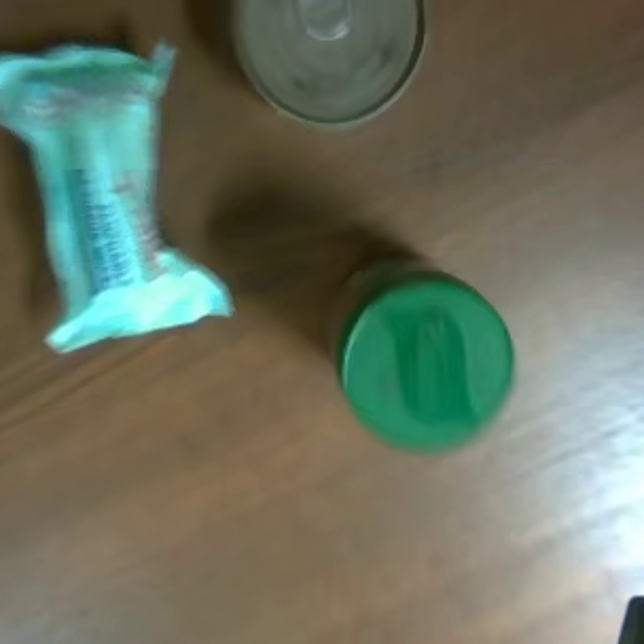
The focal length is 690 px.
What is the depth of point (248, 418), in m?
0.351
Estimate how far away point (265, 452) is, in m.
0.357
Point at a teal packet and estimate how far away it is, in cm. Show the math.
Position in the image: (75, 96)
Opposite edges: (66, 48), (133, 332)
Size in the image = sqrt((133 - 66)**2 + (332 - 48)**2) = 292 px
Actual size ~ 11.9 cm
Depth = focal length * actual size / size in the image = 690 * 11.9 / 292 = 28.1 cm
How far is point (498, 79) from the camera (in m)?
0.306
